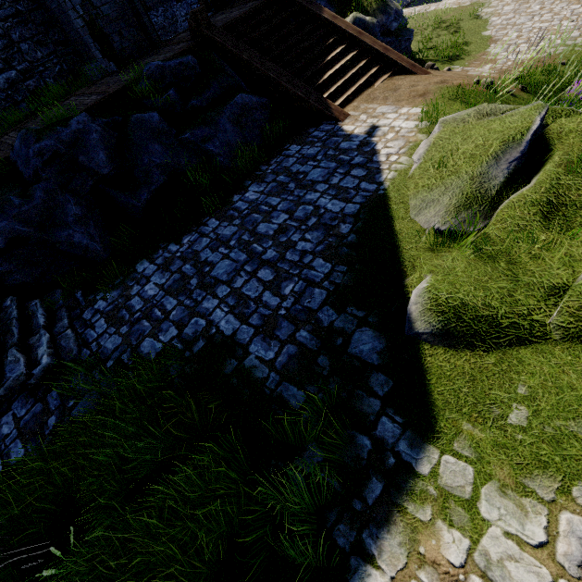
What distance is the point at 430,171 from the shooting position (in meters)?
4.76

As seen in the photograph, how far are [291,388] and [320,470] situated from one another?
2.92 feet

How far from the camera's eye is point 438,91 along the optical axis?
7.16 metres

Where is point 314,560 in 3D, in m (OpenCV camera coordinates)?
(0.19, 2.22, 2.44)

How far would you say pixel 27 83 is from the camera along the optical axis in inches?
371

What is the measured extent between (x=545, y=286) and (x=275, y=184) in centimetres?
486

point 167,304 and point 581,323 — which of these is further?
point 167,304

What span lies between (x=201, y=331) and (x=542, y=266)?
14.2 feet

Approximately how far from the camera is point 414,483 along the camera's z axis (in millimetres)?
2548

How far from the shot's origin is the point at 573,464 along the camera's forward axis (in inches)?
90.0

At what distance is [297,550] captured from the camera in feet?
7.82

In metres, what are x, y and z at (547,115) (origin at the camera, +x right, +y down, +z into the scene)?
(4.14, -2.84, 4.78)

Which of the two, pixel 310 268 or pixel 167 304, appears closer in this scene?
pixel 310 268

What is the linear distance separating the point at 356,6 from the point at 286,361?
11.5m

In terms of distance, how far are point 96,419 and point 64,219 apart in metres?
4.19

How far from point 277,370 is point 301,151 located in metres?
5.26

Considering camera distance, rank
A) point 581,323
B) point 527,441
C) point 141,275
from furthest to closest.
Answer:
point 141,275, point 581,323, point 527,441

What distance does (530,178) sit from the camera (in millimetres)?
3967

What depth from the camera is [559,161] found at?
3.85 meters

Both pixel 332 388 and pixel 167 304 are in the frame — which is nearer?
pixel 332 388

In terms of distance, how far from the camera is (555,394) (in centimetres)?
260

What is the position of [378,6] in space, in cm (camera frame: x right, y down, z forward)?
(278, -900, 937)

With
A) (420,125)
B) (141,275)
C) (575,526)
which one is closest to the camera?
(575,526)
